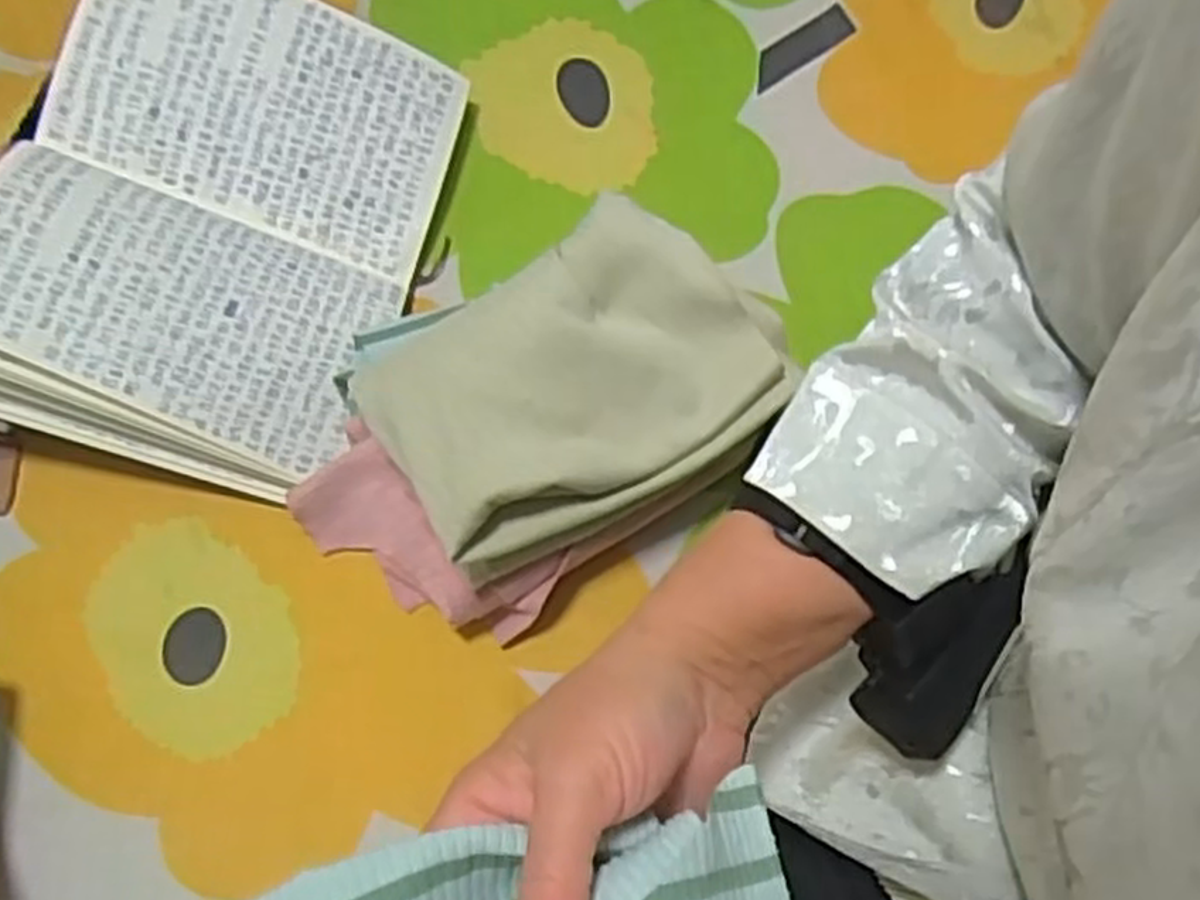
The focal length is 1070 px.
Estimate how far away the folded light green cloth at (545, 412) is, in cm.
54.0
